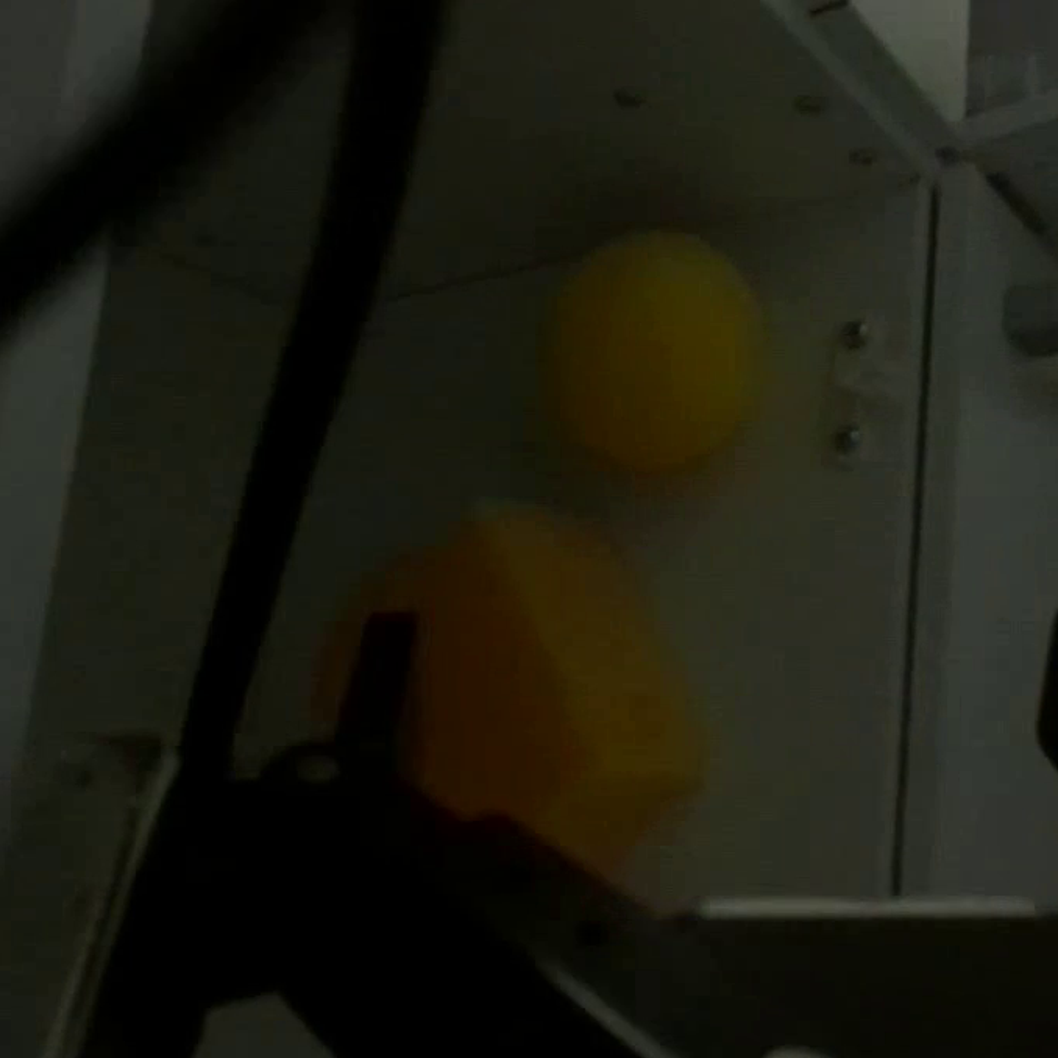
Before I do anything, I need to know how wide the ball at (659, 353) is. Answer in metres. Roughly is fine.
0.07

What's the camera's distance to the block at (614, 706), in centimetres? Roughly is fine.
32

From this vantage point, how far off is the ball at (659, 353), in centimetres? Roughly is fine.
33

